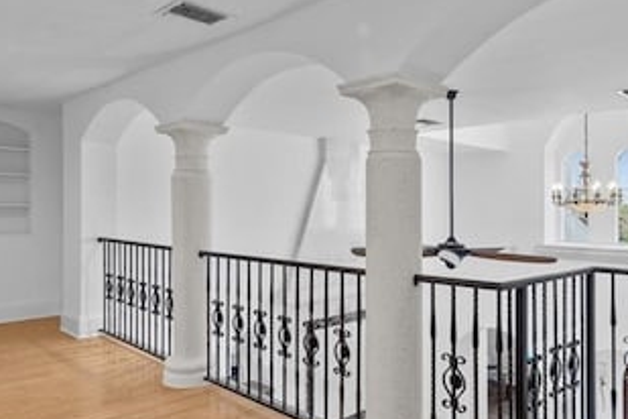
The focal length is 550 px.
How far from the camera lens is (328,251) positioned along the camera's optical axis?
346 inches

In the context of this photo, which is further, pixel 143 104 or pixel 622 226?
pixel 622 226

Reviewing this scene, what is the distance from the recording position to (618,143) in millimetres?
8578

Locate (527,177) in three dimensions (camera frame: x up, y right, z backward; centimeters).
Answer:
(55, 384, -938)

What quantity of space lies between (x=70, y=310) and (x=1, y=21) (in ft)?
11.4

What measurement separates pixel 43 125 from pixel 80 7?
4449 mm

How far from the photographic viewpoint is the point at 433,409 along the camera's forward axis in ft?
8.80

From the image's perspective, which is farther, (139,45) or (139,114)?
(139,114)

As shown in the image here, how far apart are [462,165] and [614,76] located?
632cm

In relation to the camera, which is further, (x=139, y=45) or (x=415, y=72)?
(x=139, y=45)

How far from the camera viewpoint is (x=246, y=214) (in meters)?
7.89

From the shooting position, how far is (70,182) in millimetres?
6394

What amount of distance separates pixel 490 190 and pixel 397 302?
303 inches

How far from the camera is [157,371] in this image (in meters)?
4.81

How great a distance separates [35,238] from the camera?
744 centimetres

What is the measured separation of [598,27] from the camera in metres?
3.15

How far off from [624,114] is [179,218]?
7418 mm

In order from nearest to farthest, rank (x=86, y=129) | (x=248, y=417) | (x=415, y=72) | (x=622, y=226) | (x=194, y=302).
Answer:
(x=415, y=72)
(x=248, y=417)
(x=194, y=302)
(x=86, y=129)
(x=622, y=226)

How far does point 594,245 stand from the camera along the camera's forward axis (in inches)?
337

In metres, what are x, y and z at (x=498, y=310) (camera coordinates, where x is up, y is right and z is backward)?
(-0.43, 0.80, -2.23)

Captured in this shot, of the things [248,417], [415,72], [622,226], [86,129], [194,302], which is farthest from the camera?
[622,226]

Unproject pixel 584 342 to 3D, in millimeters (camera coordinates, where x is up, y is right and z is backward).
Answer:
(-852, 1736, -3280)

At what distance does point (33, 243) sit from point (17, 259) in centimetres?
27
